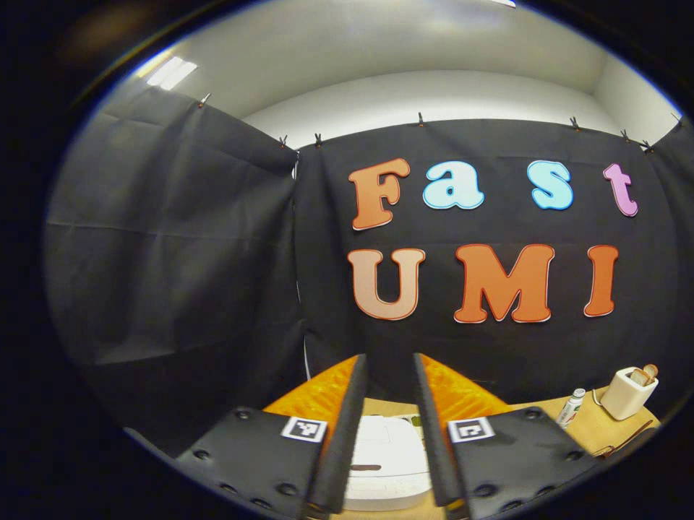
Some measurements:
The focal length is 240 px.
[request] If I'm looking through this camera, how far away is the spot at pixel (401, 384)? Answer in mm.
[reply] 814 mm
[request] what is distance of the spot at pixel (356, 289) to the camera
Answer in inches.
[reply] 38.0 in
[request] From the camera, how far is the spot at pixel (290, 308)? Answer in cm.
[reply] 105.1 cm
